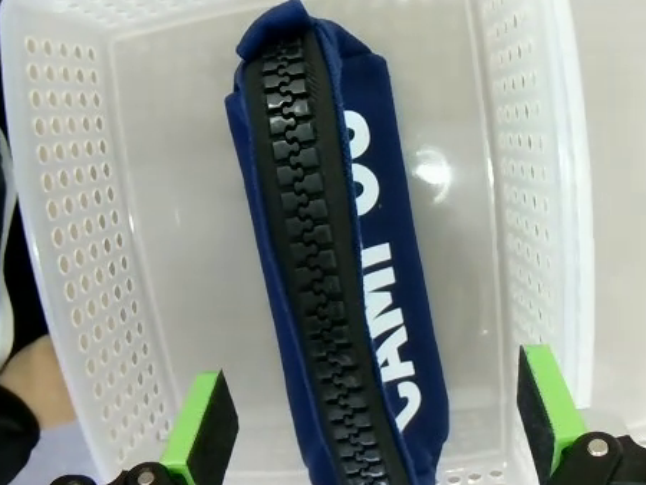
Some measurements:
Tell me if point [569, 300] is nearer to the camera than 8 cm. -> nope
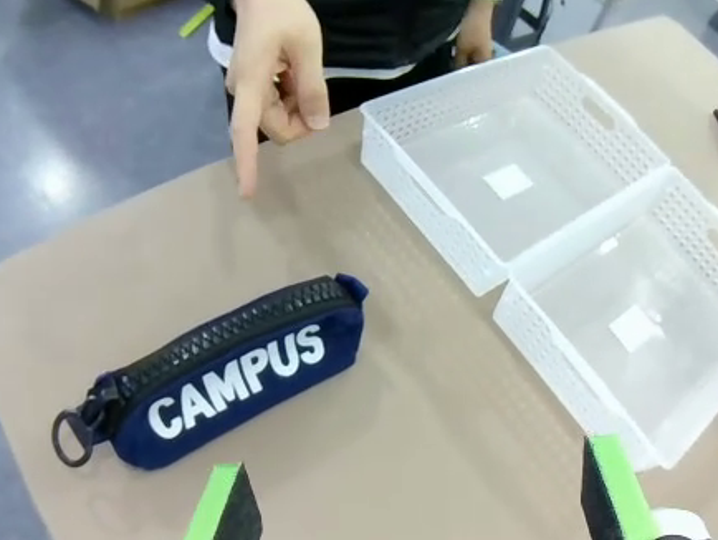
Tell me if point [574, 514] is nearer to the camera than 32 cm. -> nope
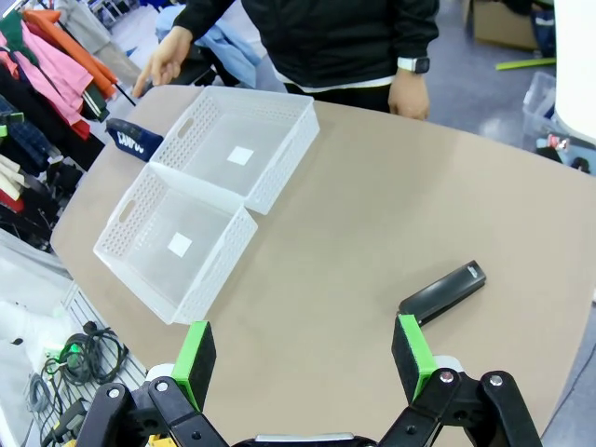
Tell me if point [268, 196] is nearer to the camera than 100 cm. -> yep
